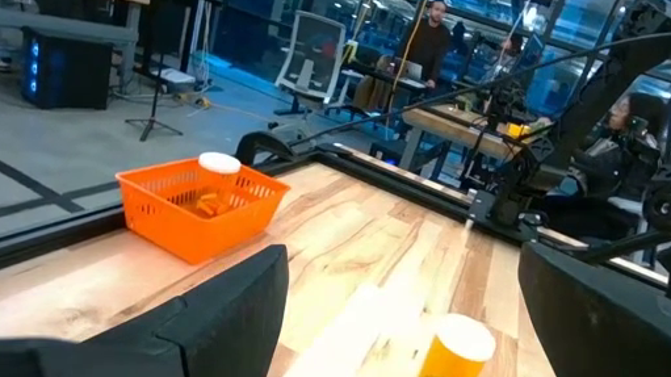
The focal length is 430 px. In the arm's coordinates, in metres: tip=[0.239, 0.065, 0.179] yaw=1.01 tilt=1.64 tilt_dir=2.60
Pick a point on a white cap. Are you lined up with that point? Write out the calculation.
White cap: pixel (218, 163)
Spot straight below the gripper: below the image
Offset right in the image ≈ -0.155 m
Offset up in the image ≈ 0.361 m
Image right, in the arm's axes = (cos(yaw), sin(yaw)) = (cos(1.01), sin(1.01)) = (0.532, 0.847)
Image up, in the arm's axes = (-sin(yaw), cos(yaw)) = (-0.847, 0.532)
Move = offset right * image right + offset up * image up = -0.155 * (0.532, 0.847) + 0.361 * (-0.847, 0.532) = (-0.388, 0.061) m
Target = tip + move = (0.239, 0.065) + (-0.388, 0.061) = (-0.149, 0.126) m
Length of the move = sqrt((-0.388)^2 + 0.061^2) = 0.393 m
Lined up (within 0.02 m)? 0.393 >= 0.02, so no
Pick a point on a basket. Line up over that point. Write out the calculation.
Basket: pixel (230, 226)
Spot straight below the gripper: below the image
Offset right in the image ≈ -0.108 m
Offset up in the image ≈ 0.281 m
Image right, in the arm's axes = (cos(yaw), sin(yaw)) = (cos(1.01), sin(1.01)) = (0.532, 0.847)
Image up, in the arm's axes = (-sin(yaw), cos(yaw)) = (-0.847, 0.532)
Move = offset right * image right + offset up * image up = -0.108 * (0.532, 0.847) + 0.281 * (-0.847, 0.532) = (-0.295, 0.058) m
Target = tip + move = (0.239, 0.065) + (-0.295, 0.058) = (-0.056, 0.123) m
Length of the move = sqrt((-0.295)^2 + 0.058^2) = 0.301 m
Lined up already (within 0.02 m)? 0.301 >= 0.02, so no
